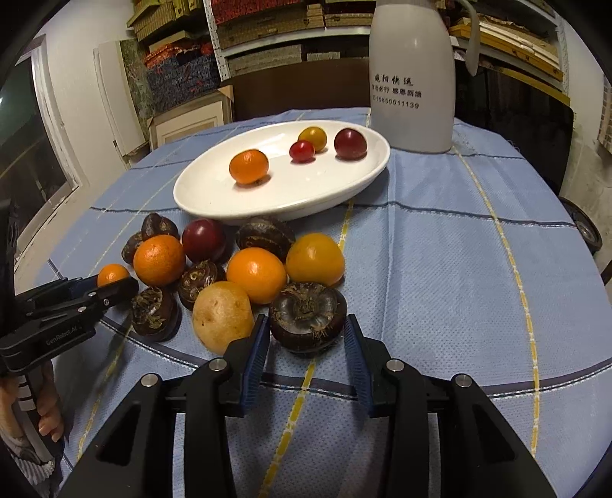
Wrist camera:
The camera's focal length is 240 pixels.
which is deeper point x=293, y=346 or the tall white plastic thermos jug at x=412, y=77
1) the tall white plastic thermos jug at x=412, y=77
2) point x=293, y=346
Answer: 1
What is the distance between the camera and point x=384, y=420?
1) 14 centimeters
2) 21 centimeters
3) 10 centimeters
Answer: 3
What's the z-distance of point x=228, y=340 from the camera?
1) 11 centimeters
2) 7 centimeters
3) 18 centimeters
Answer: 1
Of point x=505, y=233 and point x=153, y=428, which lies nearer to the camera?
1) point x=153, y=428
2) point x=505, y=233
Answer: 1
